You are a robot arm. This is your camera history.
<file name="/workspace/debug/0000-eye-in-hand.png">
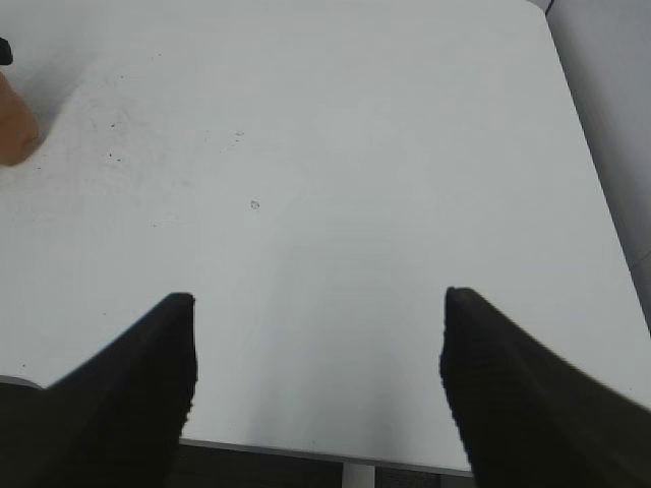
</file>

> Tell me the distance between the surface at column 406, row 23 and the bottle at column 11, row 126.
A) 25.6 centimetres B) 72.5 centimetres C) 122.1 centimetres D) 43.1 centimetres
D
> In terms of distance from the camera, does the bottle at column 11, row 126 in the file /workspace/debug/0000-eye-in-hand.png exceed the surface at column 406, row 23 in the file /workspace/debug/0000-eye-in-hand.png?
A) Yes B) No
B
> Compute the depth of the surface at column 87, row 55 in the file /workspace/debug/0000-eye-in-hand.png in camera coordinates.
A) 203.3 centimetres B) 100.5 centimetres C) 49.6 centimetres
C
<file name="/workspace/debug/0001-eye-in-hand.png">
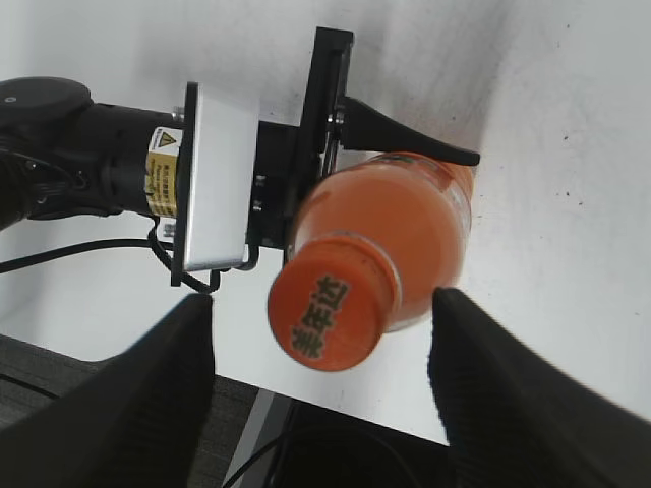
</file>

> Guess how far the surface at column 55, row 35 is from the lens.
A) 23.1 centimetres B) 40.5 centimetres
B
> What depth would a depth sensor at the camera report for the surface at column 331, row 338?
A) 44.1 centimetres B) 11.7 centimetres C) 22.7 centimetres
B
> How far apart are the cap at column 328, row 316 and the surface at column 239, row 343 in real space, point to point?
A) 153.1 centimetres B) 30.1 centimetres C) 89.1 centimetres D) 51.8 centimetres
B
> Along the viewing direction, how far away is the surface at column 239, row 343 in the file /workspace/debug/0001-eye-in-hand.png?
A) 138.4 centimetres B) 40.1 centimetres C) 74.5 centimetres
B
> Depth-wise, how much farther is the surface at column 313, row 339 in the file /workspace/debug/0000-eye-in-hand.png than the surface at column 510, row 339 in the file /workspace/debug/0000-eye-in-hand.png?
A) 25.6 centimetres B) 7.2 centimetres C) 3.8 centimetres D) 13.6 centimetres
A
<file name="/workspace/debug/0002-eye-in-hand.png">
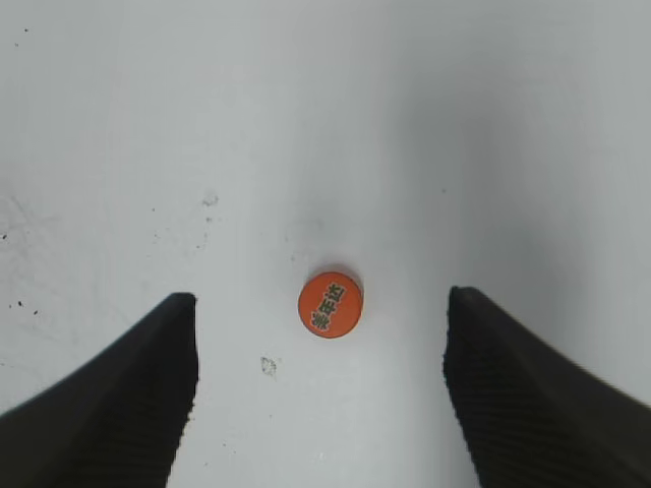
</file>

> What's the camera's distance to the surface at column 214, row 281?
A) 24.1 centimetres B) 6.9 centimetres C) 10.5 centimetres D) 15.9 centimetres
A
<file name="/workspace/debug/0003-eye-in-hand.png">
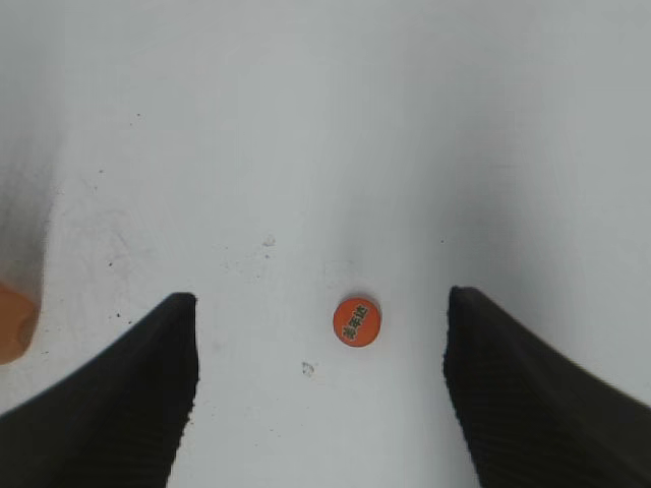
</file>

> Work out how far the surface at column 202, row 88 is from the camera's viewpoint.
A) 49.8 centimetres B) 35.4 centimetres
B
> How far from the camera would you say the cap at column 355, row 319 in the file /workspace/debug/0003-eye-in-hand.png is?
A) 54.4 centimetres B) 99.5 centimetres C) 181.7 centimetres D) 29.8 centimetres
D
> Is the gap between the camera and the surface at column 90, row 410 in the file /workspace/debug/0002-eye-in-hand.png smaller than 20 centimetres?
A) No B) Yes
B
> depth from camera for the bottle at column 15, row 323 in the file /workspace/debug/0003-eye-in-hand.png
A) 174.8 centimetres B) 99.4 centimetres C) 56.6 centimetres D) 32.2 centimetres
D
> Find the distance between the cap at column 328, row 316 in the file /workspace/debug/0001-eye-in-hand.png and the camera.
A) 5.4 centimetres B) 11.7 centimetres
B
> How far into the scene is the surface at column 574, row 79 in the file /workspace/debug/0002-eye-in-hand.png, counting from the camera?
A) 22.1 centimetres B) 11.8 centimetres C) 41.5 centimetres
A
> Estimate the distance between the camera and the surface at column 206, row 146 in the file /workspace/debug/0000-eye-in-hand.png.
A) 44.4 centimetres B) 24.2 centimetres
A
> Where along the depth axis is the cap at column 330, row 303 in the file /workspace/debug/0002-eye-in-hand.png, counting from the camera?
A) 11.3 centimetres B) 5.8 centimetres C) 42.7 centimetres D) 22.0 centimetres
D
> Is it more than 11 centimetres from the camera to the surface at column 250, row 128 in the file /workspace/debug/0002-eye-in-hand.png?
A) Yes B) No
A
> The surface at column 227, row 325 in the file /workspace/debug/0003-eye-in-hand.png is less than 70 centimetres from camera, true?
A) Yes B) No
A
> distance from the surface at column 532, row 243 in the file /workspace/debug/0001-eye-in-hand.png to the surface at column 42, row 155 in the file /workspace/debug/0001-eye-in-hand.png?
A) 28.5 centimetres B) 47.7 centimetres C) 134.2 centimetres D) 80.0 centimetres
A
